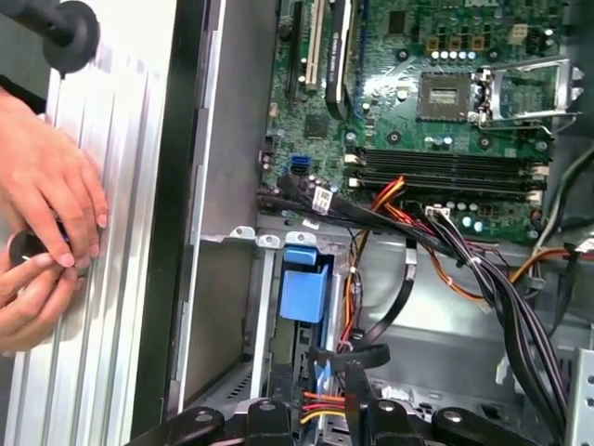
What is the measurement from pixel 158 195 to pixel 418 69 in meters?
0.25

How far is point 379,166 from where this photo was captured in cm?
32.3

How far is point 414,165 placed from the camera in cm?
31.6

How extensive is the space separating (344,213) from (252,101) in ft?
0.44

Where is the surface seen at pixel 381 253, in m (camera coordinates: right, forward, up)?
(0.080, 0.342, -0.024)

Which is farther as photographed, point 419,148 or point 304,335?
point 419,148

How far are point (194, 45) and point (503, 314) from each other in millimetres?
246

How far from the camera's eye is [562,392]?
0.20m

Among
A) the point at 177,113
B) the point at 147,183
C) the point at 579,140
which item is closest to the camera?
the point at 177,113

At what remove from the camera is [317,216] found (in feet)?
0.92

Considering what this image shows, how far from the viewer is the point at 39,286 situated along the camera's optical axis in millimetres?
365

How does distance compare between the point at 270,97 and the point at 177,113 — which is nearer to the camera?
the point at 177,113

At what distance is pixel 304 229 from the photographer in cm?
35.5

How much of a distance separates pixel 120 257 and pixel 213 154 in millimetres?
221

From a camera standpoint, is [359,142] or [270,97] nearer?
[359,142]

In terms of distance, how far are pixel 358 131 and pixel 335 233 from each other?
0.312 ft

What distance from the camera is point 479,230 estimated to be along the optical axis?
304mm

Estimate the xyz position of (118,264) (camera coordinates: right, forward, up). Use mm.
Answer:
(-198, 410, -42)

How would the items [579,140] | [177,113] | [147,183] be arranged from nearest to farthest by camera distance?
[177,113], [579,140], [147,183]

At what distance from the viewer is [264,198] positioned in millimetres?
310

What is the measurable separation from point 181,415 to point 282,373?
4.3 cm

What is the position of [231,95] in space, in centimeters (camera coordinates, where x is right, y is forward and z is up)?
(-4.8, 27.7, 9.9)

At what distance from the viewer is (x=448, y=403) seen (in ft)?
1.05
